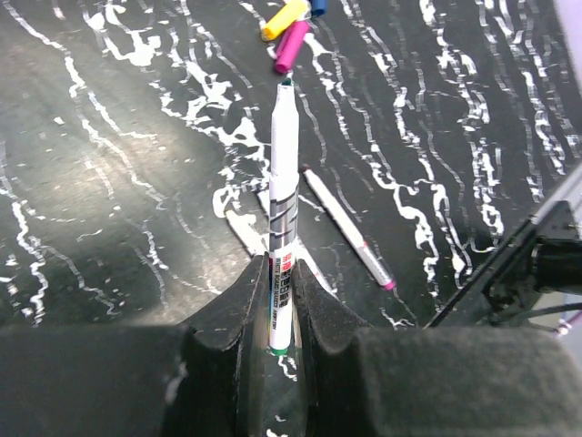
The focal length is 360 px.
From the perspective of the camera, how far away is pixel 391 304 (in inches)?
12.71

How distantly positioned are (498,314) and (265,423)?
0.930 ft

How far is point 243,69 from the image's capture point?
0.26 meters

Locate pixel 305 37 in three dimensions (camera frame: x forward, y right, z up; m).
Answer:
(0.285, 0.017, 0.147)

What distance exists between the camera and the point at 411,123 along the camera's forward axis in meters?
0.34

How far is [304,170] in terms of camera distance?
281 millimetres

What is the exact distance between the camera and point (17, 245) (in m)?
0.20

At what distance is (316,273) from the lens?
0.28 meters

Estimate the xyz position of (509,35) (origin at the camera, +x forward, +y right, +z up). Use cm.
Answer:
(41.7, 26.6, 21.8)

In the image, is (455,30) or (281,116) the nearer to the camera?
(281,116)

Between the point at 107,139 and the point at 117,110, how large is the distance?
0.02 metres

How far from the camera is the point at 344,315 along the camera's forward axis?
0.289 ft

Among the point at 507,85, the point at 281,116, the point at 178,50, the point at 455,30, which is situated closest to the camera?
the point at 281,116

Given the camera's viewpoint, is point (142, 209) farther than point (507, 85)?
No

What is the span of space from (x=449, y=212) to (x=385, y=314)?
128 mm

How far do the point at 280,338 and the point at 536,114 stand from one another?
462 millimetres

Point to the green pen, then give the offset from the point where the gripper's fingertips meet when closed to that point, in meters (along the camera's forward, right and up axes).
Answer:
(283, 201), offset (-0.029, 0.001, 0.025)

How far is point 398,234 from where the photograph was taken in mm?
329

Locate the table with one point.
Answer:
[110, 137]
